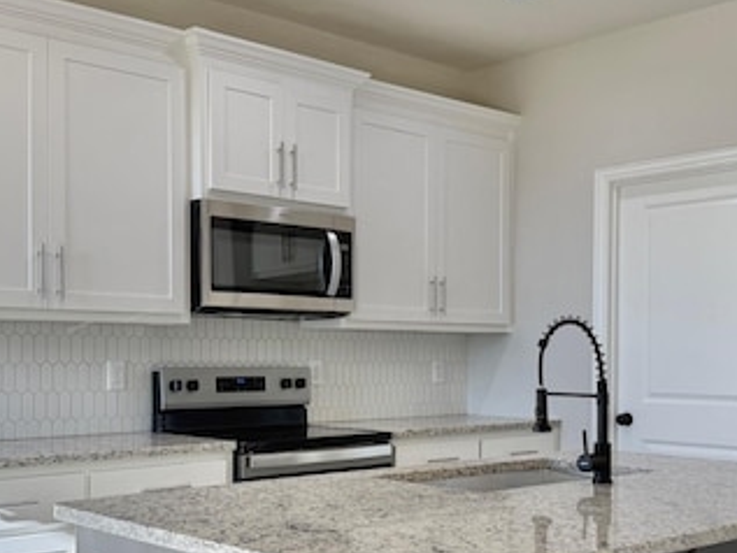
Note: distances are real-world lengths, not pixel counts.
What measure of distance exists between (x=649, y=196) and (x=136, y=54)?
230 cm

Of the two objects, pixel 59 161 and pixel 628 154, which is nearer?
pixel 59 161

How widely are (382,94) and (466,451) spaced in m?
1.61

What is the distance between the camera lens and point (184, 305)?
13.0 feet

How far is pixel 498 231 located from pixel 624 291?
714mm

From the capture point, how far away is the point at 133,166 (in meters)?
3.84

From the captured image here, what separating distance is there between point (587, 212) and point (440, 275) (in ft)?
2.42

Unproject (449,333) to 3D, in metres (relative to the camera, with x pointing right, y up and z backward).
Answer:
(0.41, -0.28, -5.20)

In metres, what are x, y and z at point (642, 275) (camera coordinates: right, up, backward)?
(1.24, 0.00, -4.71)

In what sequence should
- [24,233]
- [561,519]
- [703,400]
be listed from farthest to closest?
1. [703,400]
2. [24,233]
3. [561,519]

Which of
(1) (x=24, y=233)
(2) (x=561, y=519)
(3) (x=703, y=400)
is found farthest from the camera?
(3) (x=703, y=400)

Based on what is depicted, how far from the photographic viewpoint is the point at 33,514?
10.5 ft

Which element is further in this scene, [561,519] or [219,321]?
[219,321]

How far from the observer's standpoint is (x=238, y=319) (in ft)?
14.7

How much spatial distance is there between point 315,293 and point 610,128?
158 cm

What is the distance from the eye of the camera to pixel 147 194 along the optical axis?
387cm

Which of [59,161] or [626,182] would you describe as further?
[626,182]

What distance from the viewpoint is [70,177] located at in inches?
145

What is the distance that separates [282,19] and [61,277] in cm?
172

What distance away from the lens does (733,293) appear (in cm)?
436

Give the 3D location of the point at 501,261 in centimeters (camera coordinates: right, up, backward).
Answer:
(65, 7, -515)

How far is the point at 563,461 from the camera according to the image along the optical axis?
2.91 metres

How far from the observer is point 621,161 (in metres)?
4.72
